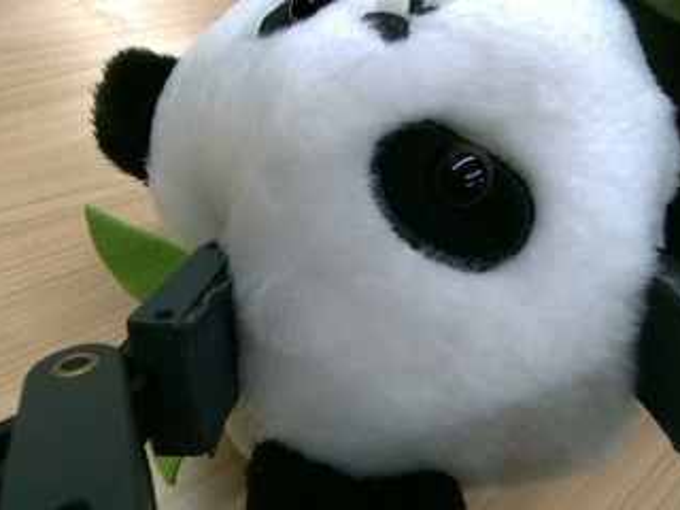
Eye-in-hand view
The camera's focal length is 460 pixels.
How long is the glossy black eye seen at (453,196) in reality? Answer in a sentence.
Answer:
Along its longest axis, the glossy black eye seen at (453,196) measures 2.7 cm.
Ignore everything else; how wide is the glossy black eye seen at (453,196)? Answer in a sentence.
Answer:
The glossy black eye seen at (453,196) measures 1.8 cm across.
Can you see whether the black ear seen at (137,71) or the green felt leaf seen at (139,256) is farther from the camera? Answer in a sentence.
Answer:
Of the black ear seen at (137,71) and the green felt leaf seen at (139,256), the one sitting further away is the green felt leaf.
